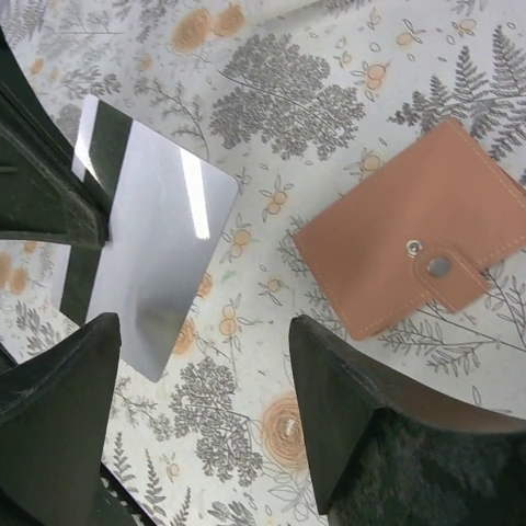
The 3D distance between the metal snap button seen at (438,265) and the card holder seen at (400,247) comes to 0.8 inches.
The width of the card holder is 4.1 inches.
